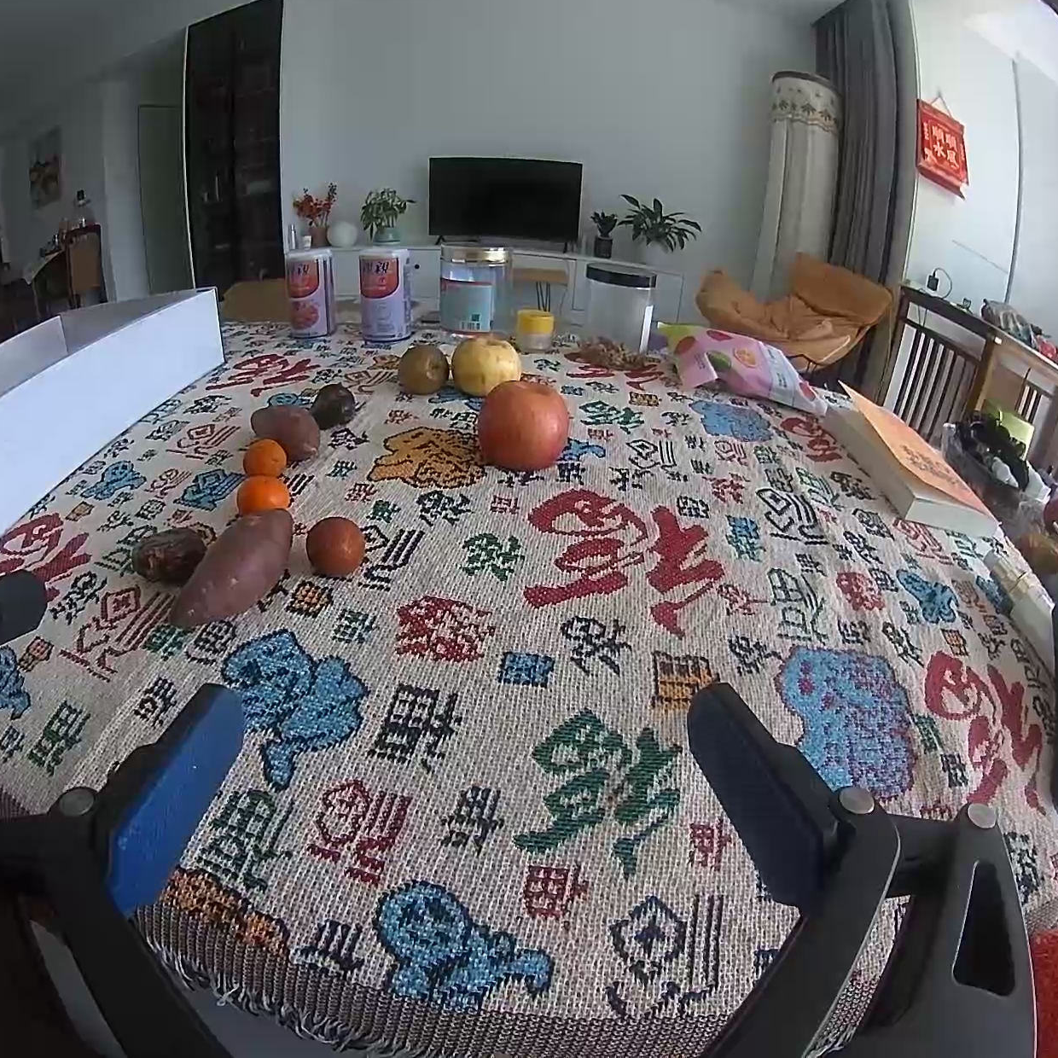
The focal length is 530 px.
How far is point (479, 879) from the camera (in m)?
0.149
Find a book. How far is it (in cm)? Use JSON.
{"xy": [912, 505], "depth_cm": 32.0}
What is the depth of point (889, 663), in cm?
21.1
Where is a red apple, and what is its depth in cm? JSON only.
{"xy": [523, 420], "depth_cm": 33.9}
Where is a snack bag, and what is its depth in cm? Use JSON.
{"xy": [751, 366], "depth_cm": 49.7}
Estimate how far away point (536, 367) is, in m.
0.554
